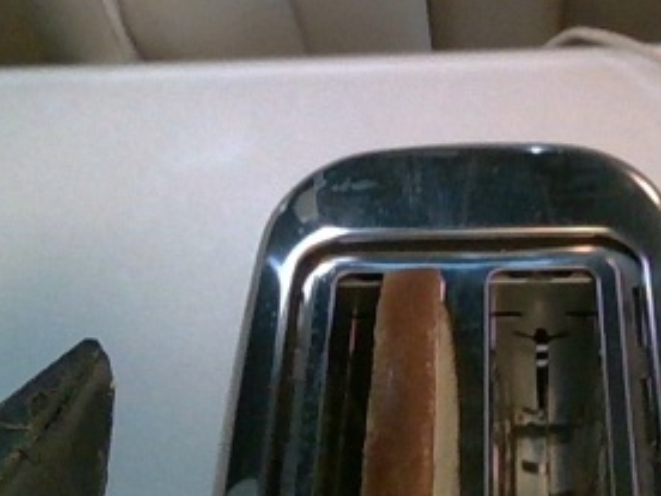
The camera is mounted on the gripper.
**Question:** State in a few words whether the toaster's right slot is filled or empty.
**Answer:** It is empty

**Question:** Depth comparison between the point at (480, 176) and the point at (80, 154): which is farther?
**Answer:** the point at (80, 154)

**Question:** From the camera, how far is the bread at pixel (405, 468)?
**Answer:** around 26.1 centimeters

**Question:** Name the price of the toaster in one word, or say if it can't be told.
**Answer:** Unknown

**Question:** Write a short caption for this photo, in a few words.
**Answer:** Bread in a shiny toaster

